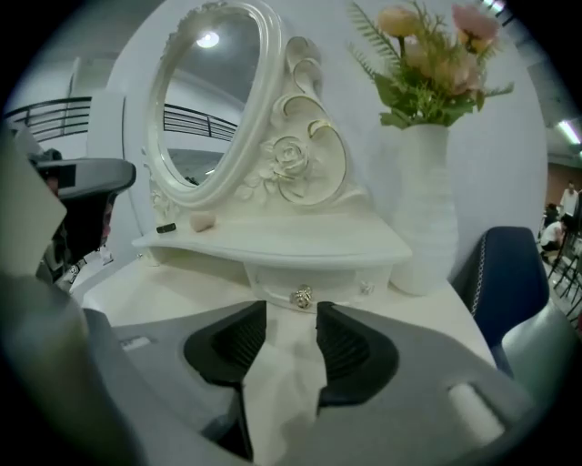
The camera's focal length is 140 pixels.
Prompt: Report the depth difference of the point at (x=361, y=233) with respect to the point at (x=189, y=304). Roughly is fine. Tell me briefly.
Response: Roughly -0.06 meters.

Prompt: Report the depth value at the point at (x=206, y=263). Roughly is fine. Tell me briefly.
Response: That's 0.30 meters.

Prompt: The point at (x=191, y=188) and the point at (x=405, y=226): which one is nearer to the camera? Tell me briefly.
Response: The point at (x=405, y=226) is closest.

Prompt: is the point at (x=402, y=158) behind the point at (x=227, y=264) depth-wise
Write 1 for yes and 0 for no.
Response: 0

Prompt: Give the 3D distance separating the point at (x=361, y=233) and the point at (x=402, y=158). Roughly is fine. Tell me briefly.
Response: Roughly 0.12 meters in a straight line.

